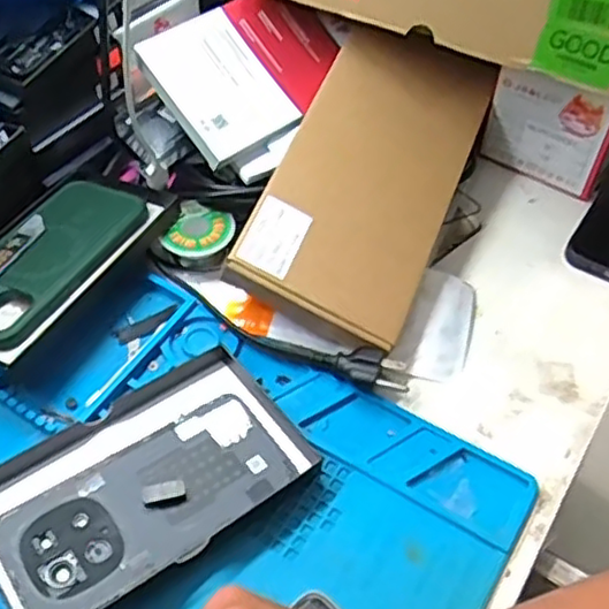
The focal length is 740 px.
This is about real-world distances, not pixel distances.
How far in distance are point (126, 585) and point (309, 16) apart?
42.5cm

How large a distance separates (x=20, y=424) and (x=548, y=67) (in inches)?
15.61

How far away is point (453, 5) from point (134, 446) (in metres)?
0.34

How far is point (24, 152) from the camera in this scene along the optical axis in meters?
0.51

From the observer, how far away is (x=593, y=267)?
0.53 meters

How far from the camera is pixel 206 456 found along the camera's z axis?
42.4 cm

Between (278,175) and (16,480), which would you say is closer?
(16,480)

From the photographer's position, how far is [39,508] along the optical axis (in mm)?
394

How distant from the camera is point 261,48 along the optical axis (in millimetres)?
558

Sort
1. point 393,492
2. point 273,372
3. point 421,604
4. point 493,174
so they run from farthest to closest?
point 493,174
point 273,372
point 393,492
point 421,604

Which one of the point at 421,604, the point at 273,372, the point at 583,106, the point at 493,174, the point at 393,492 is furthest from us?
the point at 493,174

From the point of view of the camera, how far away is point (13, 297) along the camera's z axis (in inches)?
18.35

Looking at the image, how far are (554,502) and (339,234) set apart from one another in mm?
205

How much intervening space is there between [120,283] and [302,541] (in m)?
0.22

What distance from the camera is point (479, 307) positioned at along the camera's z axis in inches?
20.17

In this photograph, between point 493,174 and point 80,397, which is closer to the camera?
point 80,397

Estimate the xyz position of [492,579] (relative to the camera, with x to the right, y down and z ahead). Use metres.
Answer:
(0.098, 0.144, 0.391)

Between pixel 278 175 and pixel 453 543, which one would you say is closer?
pixel 453 543

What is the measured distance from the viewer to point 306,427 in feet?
1.47

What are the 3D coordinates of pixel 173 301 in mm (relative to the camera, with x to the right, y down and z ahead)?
(-90, -2, 503)

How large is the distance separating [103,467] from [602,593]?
0.855ft

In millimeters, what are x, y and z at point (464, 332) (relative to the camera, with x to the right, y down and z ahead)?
(105, 18, 497)

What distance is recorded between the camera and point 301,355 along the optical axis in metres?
0.47
